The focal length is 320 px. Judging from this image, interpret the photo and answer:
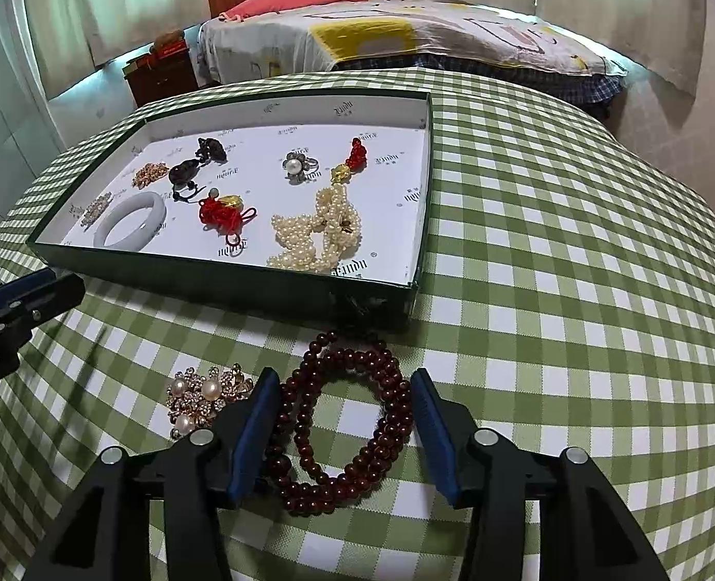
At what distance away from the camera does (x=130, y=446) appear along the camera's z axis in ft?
0.361

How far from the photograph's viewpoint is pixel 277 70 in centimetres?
61.2

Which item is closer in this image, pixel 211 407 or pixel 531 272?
pixel 211 407

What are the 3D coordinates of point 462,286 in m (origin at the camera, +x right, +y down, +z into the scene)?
(0.054, -0.002, 0.157)

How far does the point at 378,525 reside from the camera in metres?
0.095

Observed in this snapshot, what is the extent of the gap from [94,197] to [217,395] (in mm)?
292

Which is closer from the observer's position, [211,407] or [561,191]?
[211,407]

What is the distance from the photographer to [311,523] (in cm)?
9.6

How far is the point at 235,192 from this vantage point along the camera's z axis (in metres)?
0.212

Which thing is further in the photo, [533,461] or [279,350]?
[279,350]

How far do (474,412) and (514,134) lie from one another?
27.0cm

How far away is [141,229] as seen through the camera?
184mm

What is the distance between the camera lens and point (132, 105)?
5.460 ft

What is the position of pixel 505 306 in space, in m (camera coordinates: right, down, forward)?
(0.075, 0.008, 0.148)

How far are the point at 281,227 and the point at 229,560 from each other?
171 millimetres

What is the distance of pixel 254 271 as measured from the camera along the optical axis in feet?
0.400

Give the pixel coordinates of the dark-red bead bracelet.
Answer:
[346, 430]

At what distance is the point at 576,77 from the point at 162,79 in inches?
88.76
